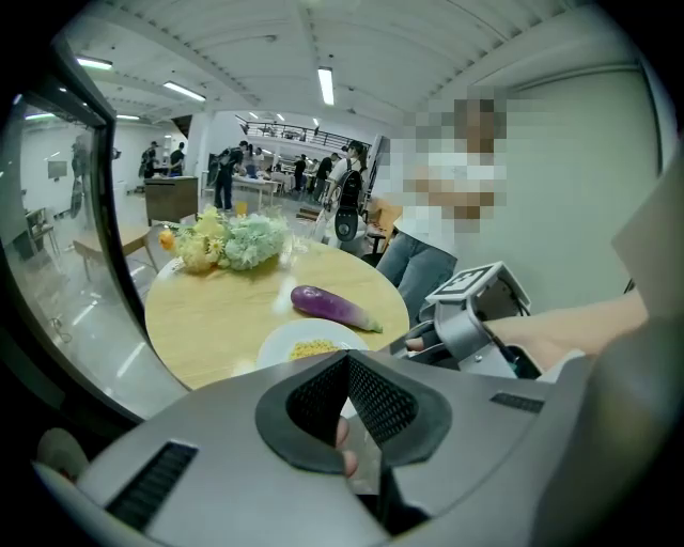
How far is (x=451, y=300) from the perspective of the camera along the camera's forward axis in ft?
0.38

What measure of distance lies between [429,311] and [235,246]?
346 millimetres

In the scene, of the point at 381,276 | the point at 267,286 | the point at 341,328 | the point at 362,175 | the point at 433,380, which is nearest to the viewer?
the point at 433,380

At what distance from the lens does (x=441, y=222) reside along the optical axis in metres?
0.58

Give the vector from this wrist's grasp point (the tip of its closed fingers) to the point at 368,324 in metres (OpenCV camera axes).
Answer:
(0.032, 0.035, 0.153)

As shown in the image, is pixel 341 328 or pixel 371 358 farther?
pixel 341 328

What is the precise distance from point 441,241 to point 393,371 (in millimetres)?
660

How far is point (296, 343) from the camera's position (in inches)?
8.11

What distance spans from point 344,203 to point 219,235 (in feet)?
5.87

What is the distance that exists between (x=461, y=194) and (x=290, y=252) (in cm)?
67.1

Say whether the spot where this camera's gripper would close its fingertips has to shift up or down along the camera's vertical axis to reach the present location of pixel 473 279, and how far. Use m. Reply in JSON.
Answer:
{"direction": "up", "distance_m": 0.047}

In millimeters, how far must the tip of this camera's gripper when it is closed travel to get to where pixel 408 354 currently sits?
56

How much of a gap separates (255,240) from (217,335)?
197mm

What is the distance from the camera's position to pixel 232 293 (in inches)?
10.37

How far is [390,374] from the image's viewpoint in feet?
0.24

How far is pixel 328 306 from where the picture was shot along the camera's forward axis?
260 mm

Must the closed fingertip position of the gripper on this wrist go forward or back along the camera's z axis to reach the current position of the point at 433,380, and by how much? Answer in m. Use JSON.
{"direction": "back", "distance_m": 0.047}

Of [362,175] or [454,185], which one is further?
[362,175]

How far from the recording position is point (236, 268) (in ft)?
1.04

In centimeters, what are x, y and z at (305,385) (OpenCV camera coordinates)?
(-1.9, 5.4, 6.7)

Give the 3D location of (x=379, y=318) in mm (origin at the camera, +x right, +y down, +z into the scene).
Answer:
(72, 95, 315)

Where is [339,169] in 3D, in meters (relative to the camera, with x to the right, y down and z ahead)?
(-0.061, -1.255, 1.776)

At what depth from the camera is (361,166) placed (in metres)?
1.78

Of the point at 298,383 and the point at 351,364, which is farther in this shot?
the point at 351,364

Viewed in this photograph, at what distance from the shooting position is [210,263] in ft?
0.92

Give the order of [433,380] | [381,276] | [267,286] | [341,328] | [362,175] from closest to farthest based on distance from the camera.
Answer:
[433,380], [341,328], [267,286], [381,276], [362,175]

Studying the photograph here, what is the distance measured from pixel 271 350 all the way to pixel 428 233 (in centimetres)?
67.2
